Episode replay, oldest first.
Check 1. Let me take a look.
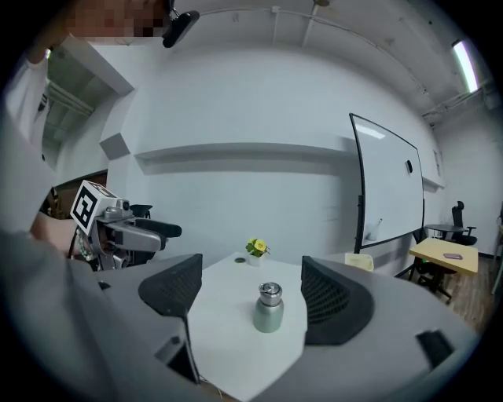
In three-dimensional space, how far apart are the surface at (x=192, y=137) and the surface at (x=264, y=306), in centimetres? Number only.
94.1
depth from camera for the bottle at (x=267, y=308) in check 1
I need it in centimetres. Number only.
21.8
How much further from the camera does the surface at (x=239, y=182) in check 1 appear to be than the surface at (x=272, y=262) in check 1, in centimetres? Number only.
24.3
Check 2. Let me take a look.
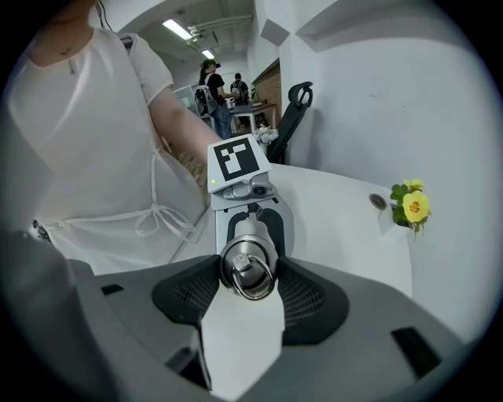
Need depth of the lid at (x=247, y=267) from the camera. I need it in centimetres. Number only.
8.3
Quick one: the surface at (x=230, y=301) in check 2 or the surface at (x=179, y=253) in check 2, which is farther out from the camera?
surface at (x=179, y=253) in check 2
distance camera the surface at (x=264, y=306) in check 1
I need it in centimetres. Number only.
22.3
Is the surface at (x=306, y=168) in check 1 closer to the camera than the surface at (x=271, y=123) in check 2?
yep
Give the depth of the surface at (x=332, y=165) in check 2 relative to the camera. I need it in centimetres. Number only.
75.5
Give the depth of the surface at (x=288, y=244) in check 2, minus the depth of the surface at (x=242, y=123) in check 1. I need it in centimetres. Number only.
-54.8
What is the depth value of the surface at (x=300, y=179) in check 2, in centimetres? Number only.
38.5
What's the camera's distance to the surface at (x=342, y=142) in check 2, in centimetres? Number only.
61.2
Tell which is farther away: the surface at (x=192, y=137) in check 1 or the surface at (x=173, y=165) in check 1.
surface at (x=173, y=165) in check 1
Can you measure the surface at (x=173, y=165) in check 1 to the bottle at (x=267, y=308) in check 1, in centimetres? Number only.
107.5
